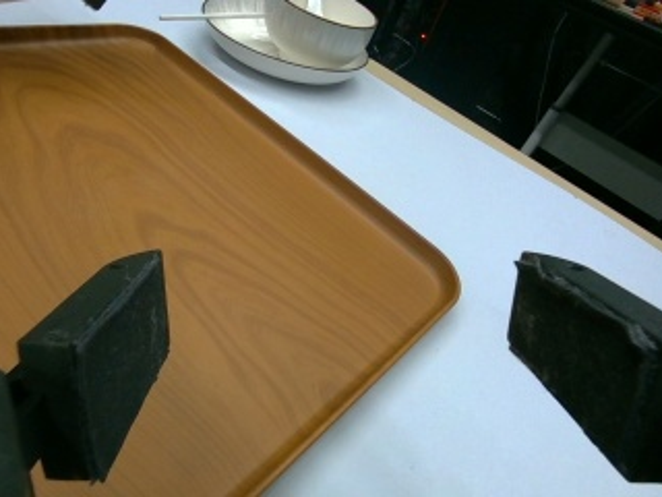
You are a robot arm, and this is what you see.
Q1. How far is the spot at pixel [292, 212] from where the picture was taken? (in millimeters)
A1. 295 mm

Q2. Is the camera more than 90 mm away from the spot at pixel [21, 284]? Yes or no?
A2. Yes

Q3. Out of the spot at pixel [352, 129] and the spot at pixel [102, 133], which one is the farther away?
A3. The spot at pixel [352, 129]

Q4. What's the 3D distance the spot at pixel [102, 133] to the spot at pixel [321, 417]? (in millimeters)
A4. 230 mm

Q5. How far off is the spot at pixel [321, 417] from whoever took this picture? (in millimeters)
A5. 196 mm

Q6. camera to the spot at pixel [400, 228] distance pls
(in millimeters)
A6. 309 mm

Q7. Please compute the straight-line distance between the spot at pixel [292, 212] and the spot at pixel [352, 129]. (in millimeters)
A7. 154 mm

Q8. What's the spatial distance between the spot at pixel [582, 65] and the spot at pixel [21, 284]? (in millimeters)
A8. 1627 mm

